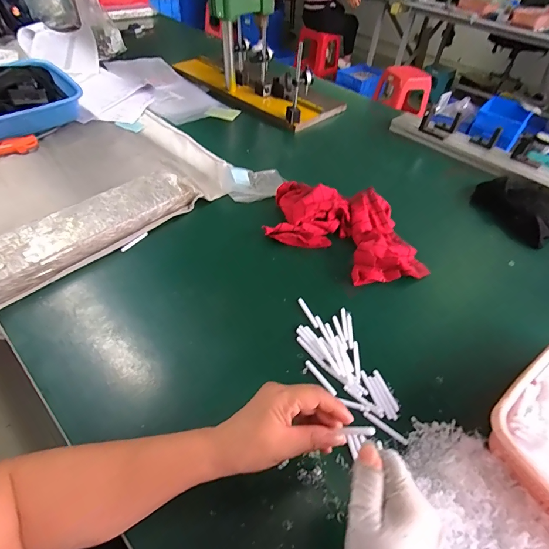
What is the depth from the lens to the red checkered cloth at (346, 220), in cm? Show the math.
Opposite edges: (277, 188), (430, 273)
Real size across the view ≈ 33.1 cm
Size in pixels = √((430 - 277)² + (273 - 188)²) = 175 px
Focal length ≈ 350 px
Distance from the camera = focal length · real size / size in pixels = 350 · 33.1 / 175 = 66.2 cm
